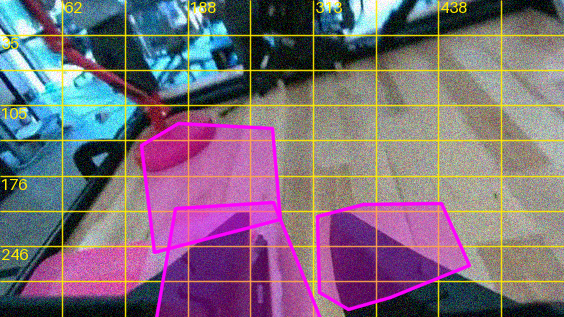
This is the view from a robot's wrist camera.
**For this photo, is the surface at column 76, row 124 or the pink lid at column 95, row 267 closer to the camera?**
The pink lid at column 95, row 267.

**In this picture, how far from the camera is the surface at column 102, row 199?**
57.3 cm.

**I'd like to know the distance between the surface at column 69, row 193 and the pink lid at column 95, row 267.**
265.6 cm.

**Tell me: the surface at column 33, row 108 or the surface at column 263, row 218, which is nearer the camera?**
The surface at column 263, row 218.

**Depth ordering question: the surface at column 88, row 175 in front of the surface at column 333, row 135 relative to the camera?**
No.

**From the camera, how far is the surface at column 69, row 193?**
266.6 cm.

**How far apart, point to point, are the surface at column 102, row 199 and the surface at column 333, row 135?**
37.3 cm.

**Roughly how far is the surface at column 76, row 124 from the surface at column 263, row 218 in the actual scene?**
411.8 cm.

